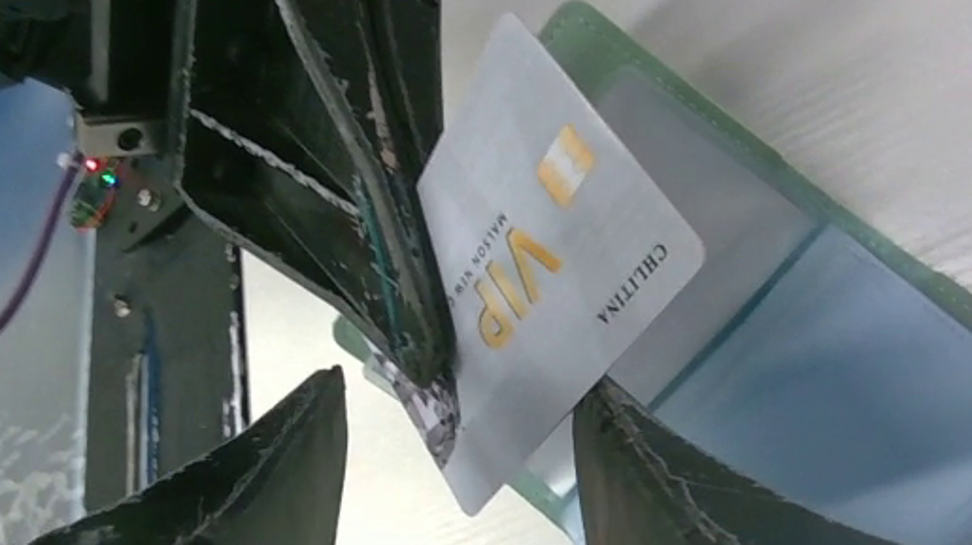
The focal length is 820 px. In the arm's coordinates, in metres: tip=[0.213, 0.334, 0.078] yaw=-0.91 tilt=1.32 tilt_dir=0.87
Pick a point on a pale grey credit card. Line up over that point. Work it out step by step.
Pale grey credit card: pixel (567, 246)
Going straight down, the gripper lands at: (639, 440)
Offset right in the image ≈ 0.032 m (as if seen from straight overhead; perspective puts the point's pixel left of the landing spot)
Offset up in the image ≈ 0.015 m
Image right, in the arm's axes = (cos(yaw), sin(yaw)) = (cos(-0.91), sin(-0.91)) = (0.614, -0.790)
Image up, in the arm's axes = (-sin(yaw), cos(yaw)) = (0.790, 0.614)
Move = offset right * image right + offset up * image up = 0.032 * (0.614, -0.790) + 0.015 * (0.790, 0.614) = (0.031, -0.016) m
New position = tip + move = (0.213, 0.334) + (0.031, -0.016) = (0.244, 0.318) m
Length of the move = sqrt(0.031^2 + (-0.016)^2) = 0.035 m
Lined up before moving (within 0.02 m)? 0.035 >= 0.02, so no
